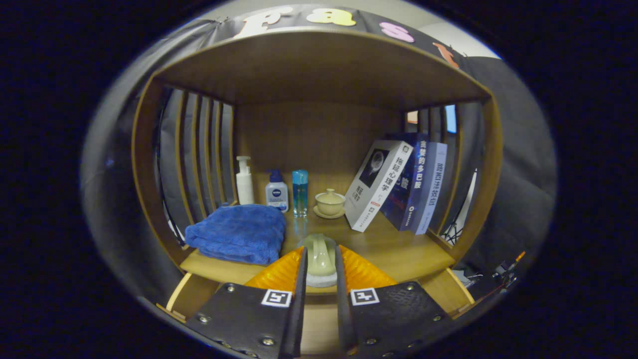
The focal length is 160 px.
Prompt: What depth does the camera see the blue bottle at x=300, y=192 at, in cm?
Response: 41 centimeters.

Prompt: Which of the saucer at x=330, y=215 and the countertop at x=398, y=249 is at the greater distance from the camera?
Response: The saucer.

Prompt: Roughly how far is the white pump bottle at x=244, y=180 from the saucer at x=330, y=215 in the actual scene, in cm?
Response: 25 centimeters.

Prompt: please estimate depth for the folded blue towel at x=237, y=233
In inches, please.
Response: 9 inches.

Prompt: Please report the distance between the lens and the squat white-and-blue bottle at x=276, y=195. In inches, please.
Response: 17 inches.

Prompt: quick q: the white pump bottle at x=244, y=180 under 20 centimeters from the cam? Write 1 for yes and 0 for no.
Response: 0

